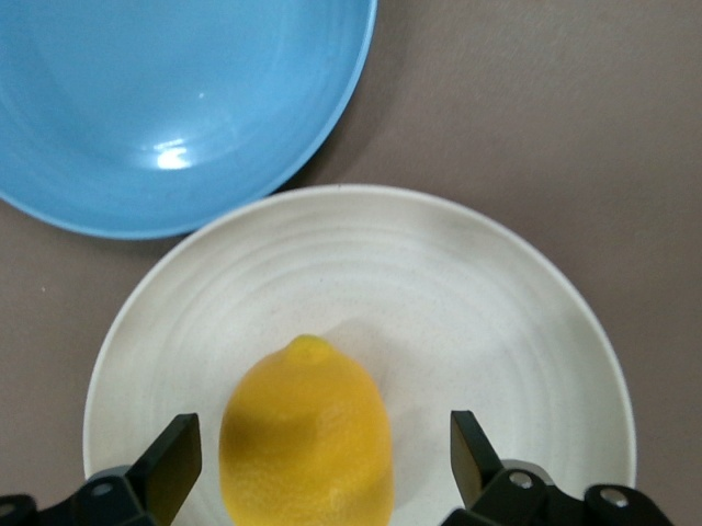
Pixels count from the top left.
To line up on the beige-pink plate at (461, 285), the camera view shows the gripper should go up.
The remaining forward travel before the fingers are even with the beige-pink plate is 0.5 inches.
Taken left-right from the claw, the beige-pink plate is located 2.1 inches to the right.
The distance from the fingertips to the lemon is 1.1 inches.
